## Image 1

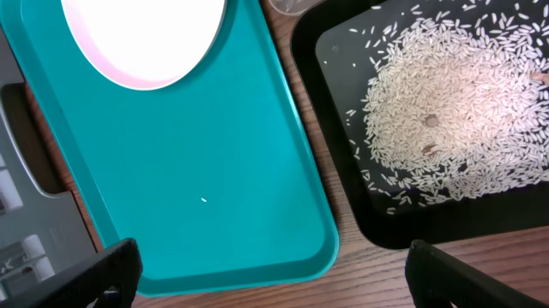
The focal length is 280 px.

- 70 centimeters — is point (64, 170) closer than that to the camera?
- yes
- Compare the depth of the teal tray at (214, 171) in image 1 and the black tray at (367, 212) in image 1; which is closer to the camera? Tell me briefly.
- The black tray is nearer.
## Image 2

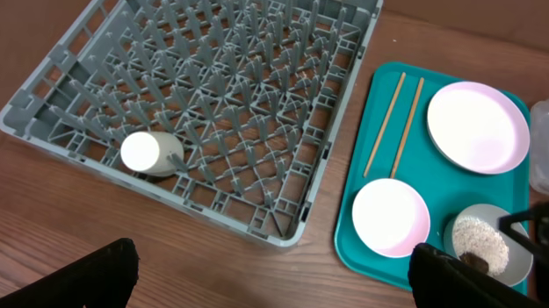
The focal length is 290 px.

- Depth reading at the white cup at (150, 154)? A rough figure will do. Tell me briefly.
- The white cup at (150, 154) sits about 40 centimeters away.
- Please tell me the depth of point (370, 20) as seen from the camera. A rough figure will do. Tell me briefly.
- The depth is 51 centimeters.
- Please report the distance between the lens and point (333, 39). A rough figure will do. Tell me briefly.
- Its depth is about 55 centimeters.
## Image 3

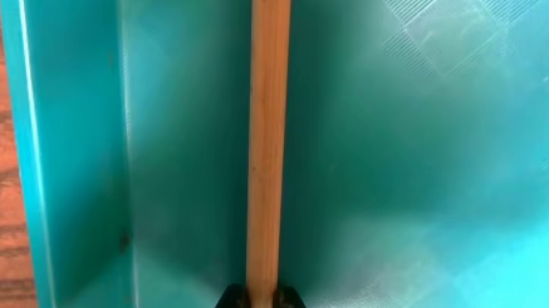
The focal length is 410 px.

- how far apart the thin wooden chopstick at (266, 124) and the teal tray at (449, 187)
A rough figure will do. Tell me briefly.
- They're about 4 centimeters apart.
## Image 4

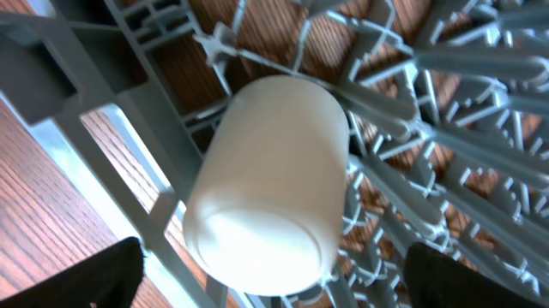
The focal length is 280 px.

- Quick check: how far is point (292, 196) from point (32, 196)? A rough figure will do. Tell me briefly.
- Approximately 21 centimeters.
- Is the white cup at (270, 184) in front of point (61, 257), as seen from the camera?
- yes
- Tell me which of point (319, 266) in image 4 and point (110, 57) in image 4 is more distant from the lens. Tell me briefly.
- The farther one is point (110, 57) in image 4.
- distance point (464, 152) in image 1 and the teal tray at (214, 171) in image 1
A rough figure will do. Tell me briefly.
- I get 22 centimeters.
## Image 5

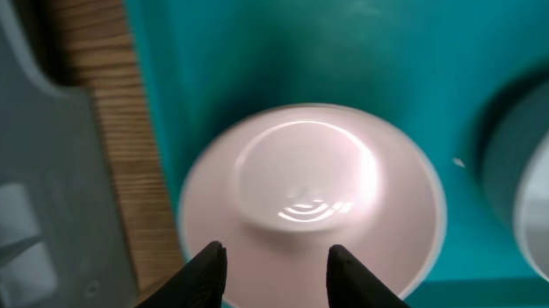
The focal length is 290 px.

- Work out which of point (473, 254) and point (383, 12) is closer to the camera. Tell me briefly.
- Point (383, 12), it seems.
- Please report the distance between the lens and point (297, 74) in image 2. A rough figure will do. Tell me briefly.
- 56 centimeters, roughly.
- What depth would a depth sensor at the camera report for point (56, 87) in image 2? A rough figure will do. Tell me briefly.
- It's roughly 49 centimeters from the lens.
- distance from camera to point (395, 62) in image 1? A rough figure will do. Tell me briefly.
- Somewhere near 21 centimeters.
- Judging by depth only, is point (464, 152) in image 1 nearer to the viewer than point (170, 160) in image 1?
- yes
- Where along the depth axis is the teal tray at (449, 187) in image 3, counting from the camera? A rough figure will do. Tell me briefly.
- Depth: 9 centimeters.
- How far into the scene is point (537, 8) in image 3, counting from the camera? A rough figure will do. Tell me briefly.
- About 8 centimeters from the camera.
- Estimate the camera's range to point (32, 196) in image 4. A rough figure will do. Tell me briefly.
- Point (32, 196) in image 4 sits about 20 centimeters away.
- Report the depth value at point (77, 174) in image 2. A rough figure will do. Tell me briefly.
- It's about 50 centimeters away.
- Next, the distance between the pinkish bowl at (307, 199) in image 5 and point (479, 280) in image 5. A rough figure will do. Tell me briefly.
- Roughly 13 centimeters in a straight line.
